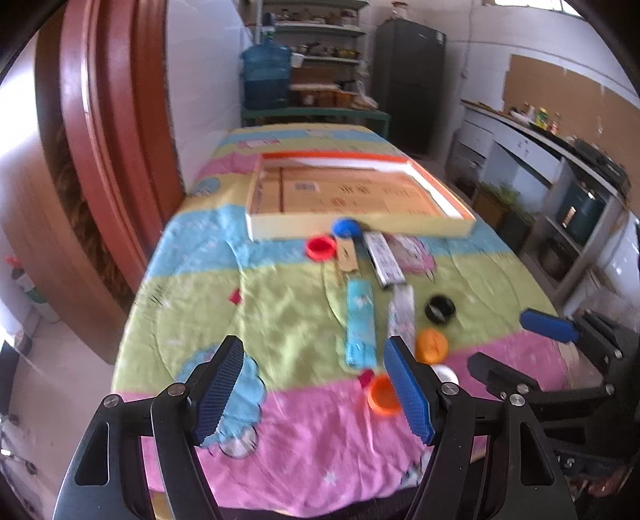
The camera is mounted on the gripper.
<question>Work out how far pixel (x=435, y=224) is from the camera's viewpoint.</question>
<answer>0.29 meters</answer>
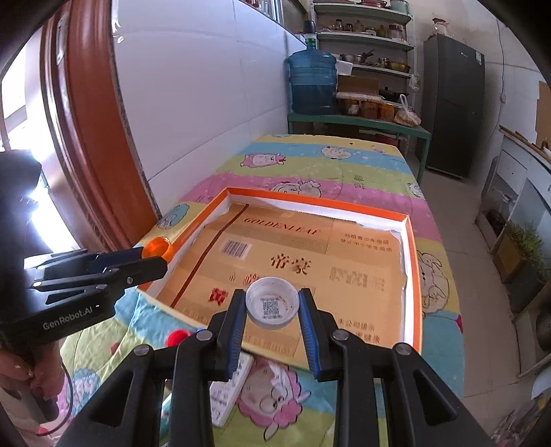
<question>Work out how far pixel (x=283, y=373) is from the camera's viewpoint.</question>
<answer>0.16 meters</answer>
